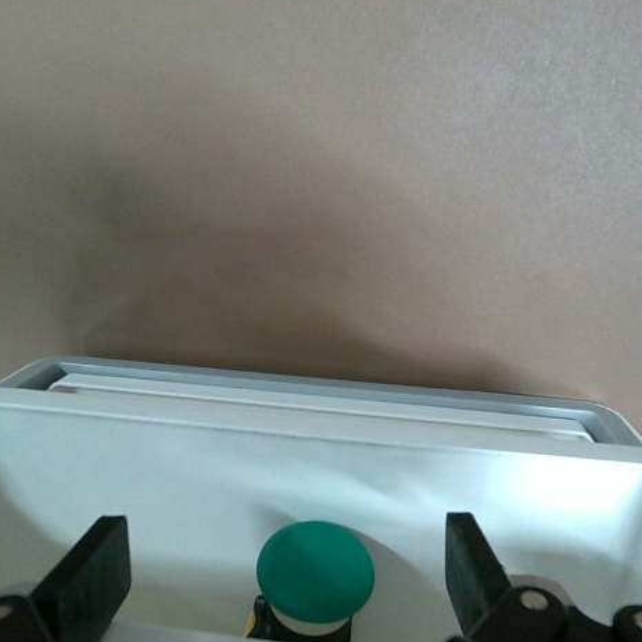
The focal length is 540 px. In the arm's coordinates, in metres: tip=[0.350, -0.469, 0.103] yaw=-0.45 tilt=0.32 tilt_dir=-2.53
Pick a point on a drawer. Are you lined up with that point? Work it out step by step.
Drawer: at (294, 469)
Spot straight below the gripper: (302, 487)
Error right in the picture ~ -0.002 m
Error up in the picture ~ 0.007 m
Picture right, in the arm's axes = (cos(yaw), sin(yaw)) = (cos(-0.45), sin(-0.45)) = (0.900, -0.435)
Picture up, in the arm's axes = (-sin(yaw), cos(yaw)) = (0.435, 0.900)
Move = error right * picture right + error up * picture up = -0.002 * (0.900, -0.435) + 0.007 * (0.435, 0.900) = (0.001, 0.007) m
Target = tip + move = (0.350, -0.469) + (0.001, 0.007) = (0.351, -0.462) m
Length of the move = sqrt(0.001**2 + 0.007**2) = 0.007 m
Lined up (within 0.02 m)? 0.007 < 0.02, so yes
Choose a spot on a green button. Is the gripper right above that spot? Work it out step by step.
Green button: at (316, 573)
Spot straight below the gripper: (302, 487)
Error right in the picture ~ 0.008 m
Error up in the picture ~ -0.017 m
Picture right, in the arm's axes = (cos(yaw), sin(yaw)) = (cos(-0.45), sin(-0.45)) = (0.900, -0.435)
Picture up, in the arm's axes = (-sin(yaw), cos(yaw)) = (0.435, 0.900)
Move = error right * picture right + error up * picture up = 0.008 * (0.900, -0.435) + (-0.017) * (0.435, 0.900) = (0.000, -0.019) m
Target = tip + move = (0.350, -0.469) + (0.000, -0.019) = (0.350, -0.488) m
Length of the move = sqrt(0.000**2 + (-0.019)**2) = 0.019 m
Lined up (within 0.02 m)? 0.019 < 0.02, so yes
